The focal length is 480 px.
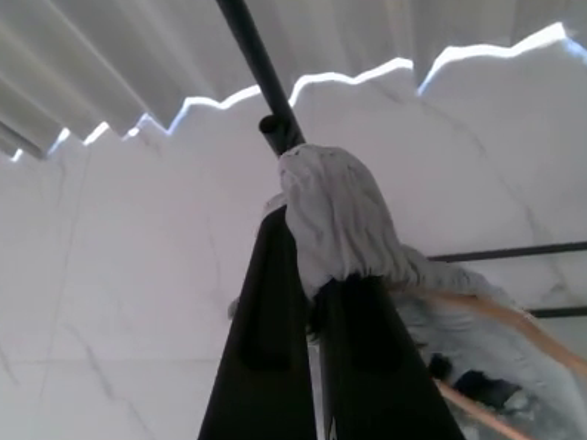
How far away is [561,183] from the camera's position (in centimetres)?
116.8

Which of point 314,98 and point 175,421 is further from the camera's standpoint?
point 314,98

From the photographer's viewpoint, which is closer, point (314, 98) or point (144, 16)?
point (144, 16)

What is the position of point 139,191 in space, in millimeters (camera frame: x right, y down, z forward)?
(-494, -93, 1515)

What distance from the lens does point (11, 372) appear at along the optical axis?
135.2 centimetres

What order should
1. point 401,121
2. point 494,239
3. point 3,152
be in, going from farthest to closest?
point 3,152, point 401,121, point 494,239

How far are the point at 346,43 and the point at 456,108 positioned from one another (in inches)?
13.51

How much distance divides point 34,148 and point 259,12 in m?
0.991

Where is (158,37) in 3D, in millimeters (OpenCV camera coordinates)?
(-372, -505, 1311)

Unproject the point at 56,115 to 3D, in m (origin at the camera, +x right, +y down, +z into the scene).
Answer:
(-0.787, -0.348, 1.548)

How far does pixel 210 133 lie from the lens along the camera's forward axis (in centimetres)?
152.3

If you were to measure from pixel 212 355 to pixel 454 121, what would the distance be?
88.6 centimetres

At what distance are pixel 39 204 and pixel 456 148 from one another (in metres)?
1.356

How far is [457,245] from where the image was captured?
1.175 m

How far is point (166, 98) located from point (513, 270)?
1.109 meters

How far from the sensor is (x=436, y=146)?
1292mm

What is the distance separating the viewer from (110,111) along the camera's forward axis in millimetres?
1524

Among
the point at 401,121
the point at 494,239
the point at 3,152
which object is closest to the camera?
the point at 494,239

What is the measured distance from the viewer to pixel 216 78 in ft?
4.804

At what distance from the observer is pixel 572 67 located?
50.24 inches

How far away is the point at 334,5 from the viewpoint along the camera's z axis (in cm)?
120.6

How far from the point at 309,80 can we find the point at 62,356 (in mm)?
1103
